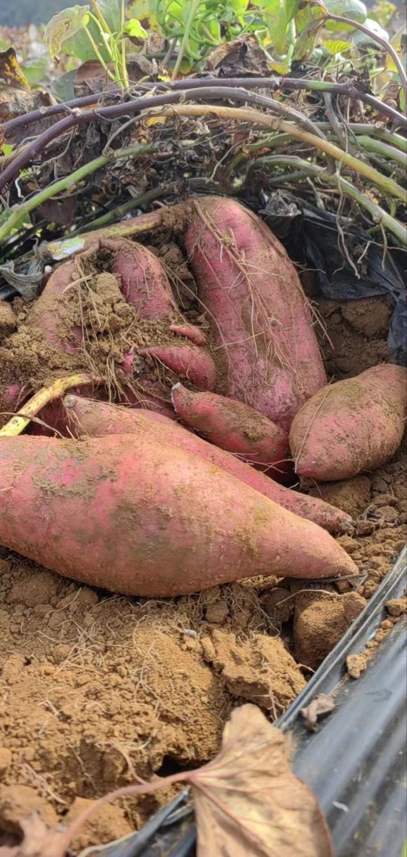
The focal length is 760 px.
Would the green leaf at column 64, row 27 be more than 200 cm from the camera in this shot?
No
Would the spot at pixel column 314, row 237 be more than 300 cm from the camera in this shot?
No
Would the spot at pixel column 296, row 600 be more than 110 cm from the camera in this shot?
No
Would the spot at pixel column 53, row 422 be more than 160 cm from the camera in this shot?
No
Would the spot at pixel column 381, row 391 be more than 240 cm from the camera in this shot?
No
